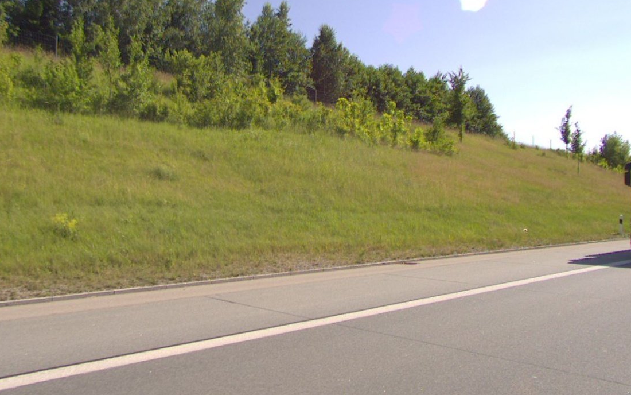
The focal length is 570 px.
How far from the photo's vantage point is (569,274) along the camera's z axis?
519 inches

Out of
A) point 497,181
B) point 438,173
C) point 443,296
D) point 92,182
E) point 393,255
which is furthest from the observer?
point 497,181

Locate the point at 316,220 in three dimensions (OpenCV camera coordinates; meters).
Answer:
(-0.02, 0.69, 17.87)

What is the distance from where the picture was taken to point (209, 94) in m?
30.2

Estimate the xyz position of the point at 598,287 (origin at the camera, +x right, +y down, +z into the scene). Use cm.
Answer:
(498, 156, 1115)

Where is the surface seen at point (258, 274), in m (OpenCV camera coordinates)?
(-1.24, 1.61, 12.30)

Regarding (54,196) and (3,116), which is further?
(3,116)

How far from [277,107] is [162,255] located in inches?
704

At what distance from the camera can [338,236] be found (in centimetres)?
1715

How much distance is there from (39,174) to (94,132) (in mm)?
5074

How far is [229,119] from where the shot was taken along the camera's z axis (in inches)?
1029

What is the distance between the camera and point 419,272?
42.8ft

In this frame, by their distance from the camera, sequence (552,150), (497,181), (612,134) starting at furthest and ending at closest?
(612,134) > (552,150) > (497,181)

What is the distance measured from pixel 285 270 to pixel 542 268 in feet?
19.9

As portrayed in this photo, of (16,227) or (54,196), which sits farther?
(54,196)

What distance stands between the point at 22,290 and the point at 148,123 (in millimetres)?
14500

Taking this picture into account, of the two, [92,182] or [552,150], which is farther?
[552,150]

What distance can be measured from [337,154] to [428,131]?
17.7 m

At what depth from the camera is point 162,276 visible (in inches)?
428

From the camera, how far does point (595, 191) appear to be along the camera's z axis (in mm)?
46744

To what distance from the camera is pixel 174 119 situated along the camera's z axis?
23784 mm

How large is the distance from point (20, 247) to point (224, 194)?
25.4 feet

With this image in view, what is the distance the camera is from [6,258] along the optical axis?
389 inches
